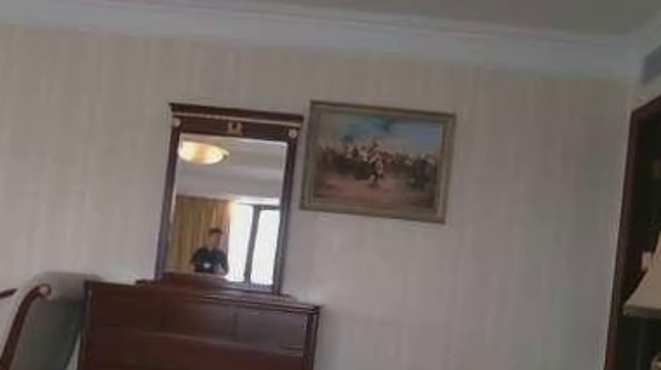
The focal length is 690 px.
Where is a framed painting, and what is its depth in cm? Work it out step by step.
Position in the image: (376, 160)
Endpoints: (306, 155), (449, 168)
Apparent span = √((449 - 306)² + (168 - 155)²) = 144 px
True span ≈ 76.5 cm
Depth = focal length × true span / apparent span = 690 × 76.5 / 144 = 366.6 cm
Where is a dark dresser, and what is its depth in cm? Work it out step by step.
Position in the image: (171, 343)
Endpoints: (84, 328), (311, 361)
Apparent span = √((311 - 84)² + (361 - 328)²) = 229 px
True span ≈ 110.0 cm
Depth = focal length × true span / apparent span = 690 × 110.0 / 229 = 331.4 cm
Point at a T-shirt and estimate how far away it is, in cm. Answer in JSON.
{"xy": [209, 261], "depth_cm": 370.7}
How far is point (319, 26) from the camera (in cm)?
372.5
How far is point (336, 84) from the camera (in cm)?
371.9
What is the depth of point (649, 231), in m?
3.465
